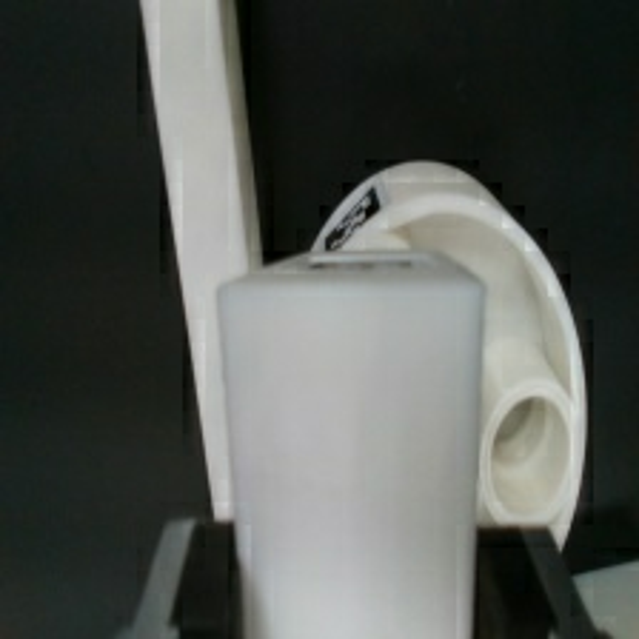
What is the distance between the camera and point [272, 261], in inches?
6 inches, roughly.
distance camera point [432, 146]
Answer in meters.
Somewhere near 0.16 meters.
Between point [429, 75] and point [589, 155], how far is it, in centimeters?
I'd say 6 centimeters.
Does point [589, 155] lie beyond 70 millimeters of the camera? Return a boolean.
True
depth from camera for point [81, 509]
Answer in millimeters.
182 millimeters.
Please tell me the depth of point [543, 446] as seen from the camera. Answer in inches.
It's 6 inches away.
